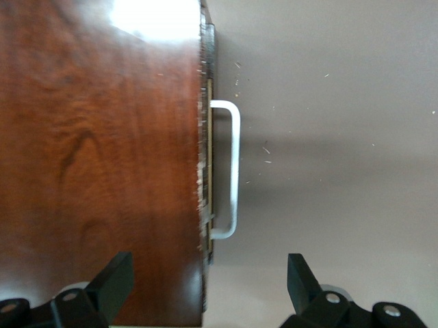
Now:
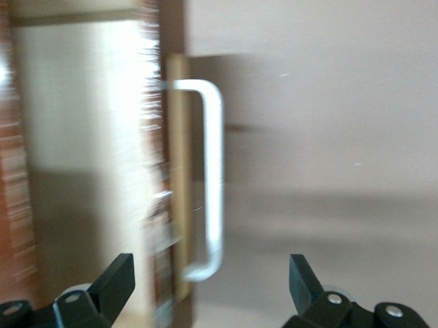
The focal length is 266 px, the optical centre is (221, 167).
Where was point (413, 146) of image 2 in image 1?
[409, 132]
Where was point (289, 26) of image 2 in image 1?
[333, 35]
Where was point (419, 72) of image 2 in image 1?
[421, 79]
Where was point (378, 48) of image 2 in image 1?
[397, 58]
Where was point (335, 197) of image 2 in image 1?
[353, 170]
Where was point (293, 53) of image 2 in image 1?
[334, 58]
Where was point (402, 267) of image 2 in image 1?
[390, 215]
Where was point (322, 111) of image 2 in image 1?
[351, 105]
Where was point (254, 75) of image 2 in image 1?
[301, 74]
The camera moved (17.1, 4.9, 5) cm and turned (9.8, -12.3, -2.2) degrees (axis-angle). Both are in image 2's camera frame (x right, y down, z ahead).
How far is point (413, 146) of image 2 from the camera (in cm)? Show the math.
Same point in image 1: (409, 132)
Lens distortion: small
With the camera's turn undone = (409, 132) rotated by (-9.8, 12.3, 2.2) degrees = (511, 185)
Shift in x = 511 − 413 = 98 px
Pixels from centre = 511 − 221 = 290 px
Depth = (focal length × move right − pixels from centre × move ahead) ÷ shift = (266 × 17.1 − 290 × 5) ÷ 98 = (4548.6 − 1450) ÷ 98 = 3098.6 ÷ 98 = 31.6 cm
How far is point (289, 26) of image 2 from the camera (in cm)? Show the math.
Same point in image 1: (333, 35)
Lens distortion: small
With the camera's turn undone = (333, 35) rotated by (-9.8, 12.3, 2.2) degrees = (402, 81)
Shift in x = 402 − 289 = 113 px
Pixels from centre = 402 − 221 = 181 px
Depth = (focal length × move right − pixels from centre × move ahead) ÷ shift = (266 × 17.1 − 181 × 5) ÷ 113 = (4548.6 − 905) ÷ 113 = 3643.6 ÷ 113 = 32.2 cm
